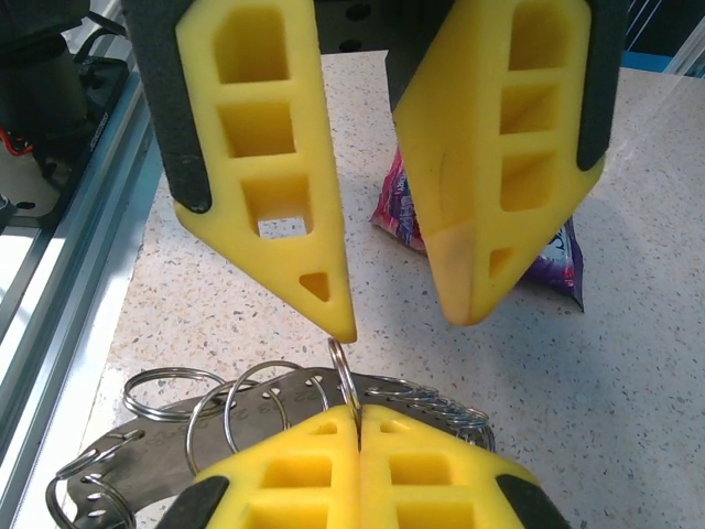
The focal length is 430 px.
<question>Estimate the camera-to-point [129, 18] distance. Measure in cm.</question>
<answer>5.9 cm.</answer>
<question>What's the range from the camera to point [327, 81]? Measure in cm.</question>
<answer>44.3 cm.</answer>
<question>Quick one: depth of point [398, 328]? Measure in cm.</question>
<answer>27.7 cm.</answer>
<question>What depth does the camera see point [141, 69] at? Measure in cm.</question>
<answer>6.2 cm.</answer>
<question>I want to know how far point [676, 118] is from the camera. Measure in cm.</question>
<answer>51.5 cm.</answer>
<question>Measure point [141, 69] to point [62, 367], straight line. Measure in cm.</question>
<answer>23.0 cm.</answer>
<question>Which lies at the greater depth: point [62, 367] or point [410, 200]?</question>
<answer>Point [410, 200].</answer>
